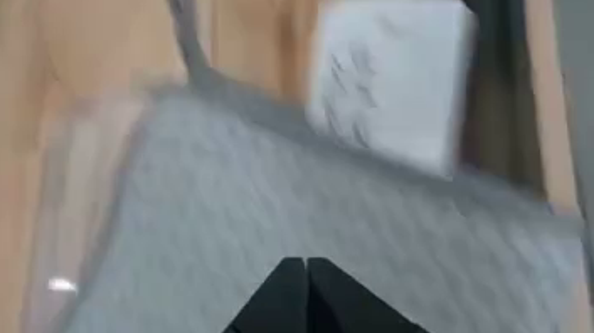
Which vertical rule-of-thirds line is the white tag near (x=387, y=78) farther from: right or left?
Left.
Which way should the camera turn, left or right, for the grey towel near (x=401, y=266) to leave the frame before whatever is at the centre of the current view does?
Left.
